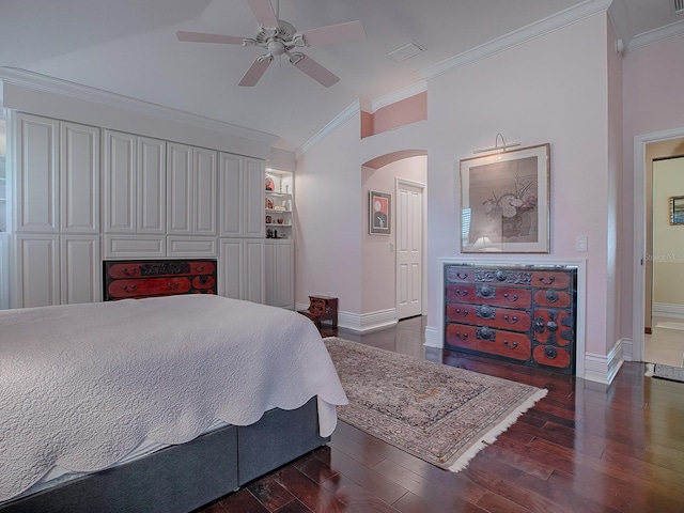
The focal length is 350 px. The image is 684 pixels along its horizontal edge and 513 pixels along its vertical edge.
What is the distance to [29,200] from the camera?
3.43 m

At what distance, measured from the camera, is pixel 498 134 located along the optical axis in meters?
3.47

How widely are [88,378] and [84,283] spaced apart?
10.6 ft

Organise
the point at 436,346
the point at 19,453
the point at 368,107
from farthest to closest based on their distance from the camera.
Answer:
the point at 368,107
the point at 436,346
the point at 19,453

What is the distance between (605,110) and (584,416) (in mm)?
2397

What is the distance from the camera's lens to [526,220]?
3.29 metres

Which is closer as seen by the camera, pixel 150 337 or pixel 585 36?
pixel 150 337

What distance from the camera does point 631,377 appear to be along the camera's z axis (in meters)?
2.95

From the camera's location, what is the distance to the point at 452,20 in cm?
312

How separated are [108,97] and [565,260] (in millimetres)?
4907

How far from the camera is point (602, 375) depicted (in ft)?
9.37

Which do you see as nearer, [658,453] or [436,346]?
[658,453]

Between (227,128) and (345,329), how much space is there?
319cm

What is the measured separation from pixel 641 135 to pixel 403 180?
2.86 metres

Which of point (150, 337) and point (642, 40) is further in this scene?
point (642, 40)

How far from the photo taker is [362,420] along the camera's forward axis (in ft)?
7.12

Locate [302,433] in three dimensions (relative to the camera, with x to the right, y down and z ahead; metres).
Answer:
(-0.20, 0.90, 1.79)

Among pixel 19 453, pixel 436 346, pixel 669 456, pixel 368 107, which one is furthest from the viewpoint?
pixel 368 107

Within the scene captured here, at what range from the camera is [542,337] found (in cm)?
316

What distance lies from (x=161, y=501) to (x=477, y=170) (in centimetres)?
356

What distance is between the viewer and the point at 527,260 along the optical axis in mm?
3273

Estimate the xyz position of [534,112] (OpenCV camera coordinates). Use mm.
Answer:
(1794, -1337, 3246)

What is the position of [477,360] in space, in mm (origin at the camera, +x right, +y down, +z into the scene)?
(1317, 1015, 3400)
